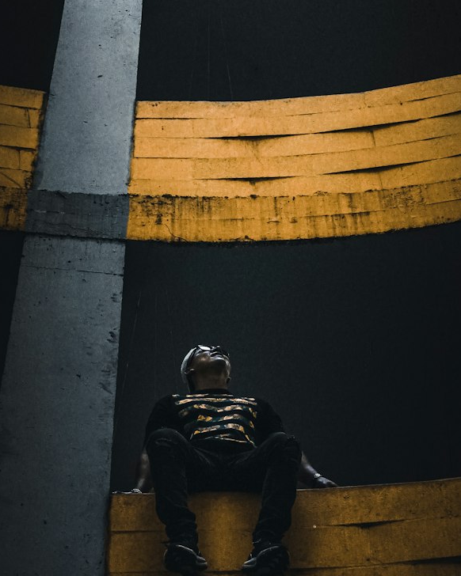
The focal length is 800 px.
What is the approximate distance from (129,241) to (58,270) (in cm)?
66

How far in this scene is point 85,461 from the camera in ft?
19.0

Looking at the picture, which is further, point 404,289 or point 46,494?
point 404,289

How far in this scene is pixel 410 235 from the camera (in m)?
6.93

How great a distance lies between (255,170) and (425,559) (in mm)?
3640

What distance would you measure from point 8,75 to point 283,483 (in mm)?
5244

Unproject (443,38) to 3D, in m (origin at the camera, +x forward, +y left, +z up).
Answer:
(7.91, -2.16, 2.53)

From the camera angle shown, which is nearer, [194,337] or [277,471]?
[277,471]

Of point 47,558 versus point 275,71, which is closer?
point 47,558

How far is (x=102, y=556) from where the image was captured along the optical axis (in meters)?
5.35

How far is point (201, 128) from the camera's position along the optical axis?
7.52 m

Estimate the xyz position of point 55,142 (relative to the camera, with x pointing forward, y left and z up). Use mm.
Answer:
(7295, 1606, 1339)

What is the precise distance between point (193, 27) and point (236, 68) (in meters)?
0.69

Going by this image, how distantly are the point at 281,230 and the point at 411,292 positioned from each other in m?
1.37

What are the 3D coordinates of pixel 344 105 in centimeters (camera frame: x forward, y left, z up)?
(748, -108, 173)

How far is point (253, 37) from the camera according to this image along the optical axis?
836 cm

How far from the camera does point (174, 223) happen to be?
7.08 meters

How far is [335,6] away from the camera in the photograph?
829 cm

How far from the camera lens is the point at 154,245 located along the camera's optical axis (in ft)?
23.0

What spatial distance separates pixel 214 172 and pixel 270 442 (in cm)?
305

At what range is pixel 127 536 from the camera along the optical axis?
17.7 feet
